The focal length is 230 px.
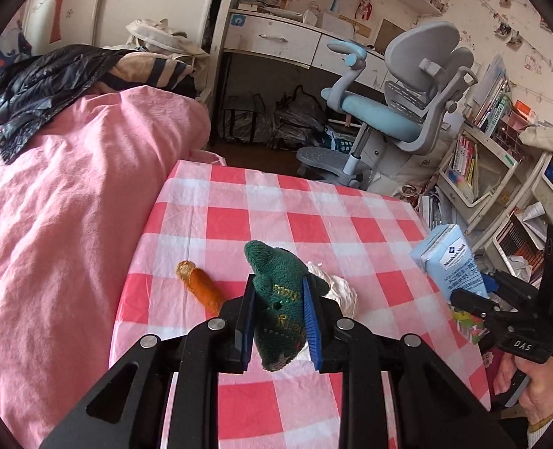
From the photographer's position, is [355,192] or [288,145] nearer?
[355,192]

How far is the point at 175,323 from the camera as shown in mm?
185

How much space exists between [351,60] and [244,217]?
60.9 centimetres

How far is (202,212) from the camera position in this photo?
0.290 metres

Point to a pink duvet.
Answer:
(78, 192)

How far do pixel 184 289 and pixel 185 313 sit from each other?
2.7 cm

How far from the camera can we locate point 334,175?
1026mm

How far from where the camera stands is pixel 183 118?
0.413 meters

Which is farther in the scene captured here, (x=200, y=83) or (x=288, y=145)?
(x=288, y=145)

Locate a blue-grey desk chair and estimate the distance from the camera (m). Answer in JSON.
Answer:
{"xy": [399, 108], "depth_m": 0.607}

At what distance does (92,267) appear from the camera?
0.556 feet

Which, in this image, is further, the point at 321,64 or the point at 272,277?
the point at 321,64

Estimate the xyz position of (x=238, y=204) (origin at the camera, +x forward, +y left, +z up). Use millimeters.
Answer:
(318, 55, 28)

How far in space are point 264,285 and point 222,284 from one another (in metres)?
0.138

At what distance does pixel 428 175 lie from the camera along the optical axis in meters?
0.868

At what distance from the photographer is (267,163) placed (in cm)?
128.0

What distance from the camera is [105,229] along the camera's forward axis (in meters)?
0.198

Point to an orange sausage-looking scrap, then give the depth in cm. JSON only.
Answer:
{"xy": [200, 283], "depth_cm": 20.4}

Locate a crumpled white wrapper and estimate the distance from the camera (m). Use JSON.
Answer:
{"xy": [337, 290], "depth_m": 0.234}

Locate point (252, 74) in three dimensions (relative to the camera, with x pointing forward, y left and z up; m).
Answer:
(1.282, 0.163, 1.024)

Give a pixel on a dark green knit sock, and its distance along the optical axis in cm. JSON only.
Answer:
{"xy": [279, 301], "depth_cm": 10.4}

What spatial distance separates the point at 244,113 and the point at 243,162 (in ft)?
1.009
